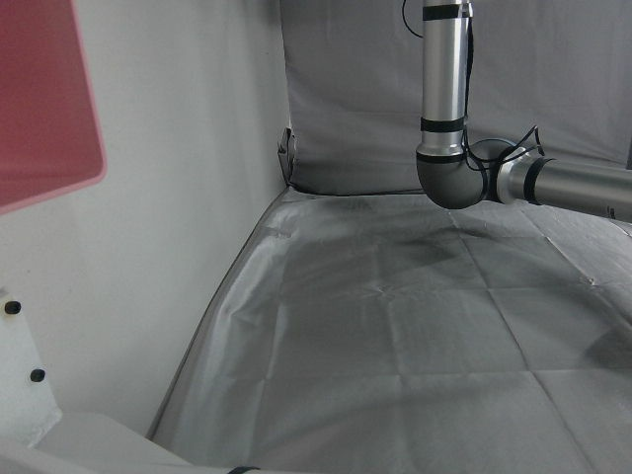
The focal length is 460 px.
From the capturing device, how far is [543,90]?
120.4cm

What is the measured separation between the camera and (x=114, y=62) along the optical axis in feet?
1.579

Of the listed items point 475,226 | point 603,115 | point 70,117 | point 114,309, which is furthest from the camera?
point 603,115

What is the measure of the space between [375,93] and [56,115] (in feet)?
3.558

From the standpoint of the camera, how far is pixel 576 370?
24.00 inches

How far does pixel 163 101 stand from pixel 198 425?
16.07 inches

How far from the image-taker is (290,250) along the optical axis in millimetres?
960

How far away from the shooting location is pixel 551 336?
0.678 m

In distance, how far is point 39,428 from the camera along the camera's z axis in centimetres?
34.5

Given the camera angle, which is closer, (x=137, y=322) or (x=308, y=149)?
(x=137, y=322)

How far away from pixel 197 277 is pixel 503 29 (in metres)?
1.013

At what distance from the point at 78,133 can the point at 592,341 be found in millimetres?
703

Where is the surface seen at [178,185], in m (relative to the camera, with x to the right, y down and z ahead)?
(-0.192, -0.071, 0.626)

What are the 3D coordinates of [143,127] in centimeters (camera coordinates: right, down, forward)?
(-20.6, -12.9, 53.8)

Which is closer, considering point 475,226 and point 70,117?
point 70,117

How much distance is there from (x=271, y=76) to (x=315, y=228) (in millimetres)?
406

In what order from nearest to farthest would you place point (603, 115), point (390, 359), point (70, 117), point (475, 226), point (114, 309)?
point (70, 117), point (114, 309), point (390, 359), point (475, 226), point (603, 115)

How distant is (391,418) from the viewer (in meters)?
0.548

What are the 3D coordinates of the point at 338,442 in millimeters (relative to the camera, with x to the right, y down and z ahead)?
(24, 235, 519)

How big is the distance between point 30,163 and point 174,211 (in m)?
0.315

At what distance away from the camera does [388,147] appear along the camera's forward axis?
1.327 metres

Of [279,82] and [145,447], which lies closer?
[145,447]

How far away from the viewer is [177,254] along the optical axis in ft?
2.031
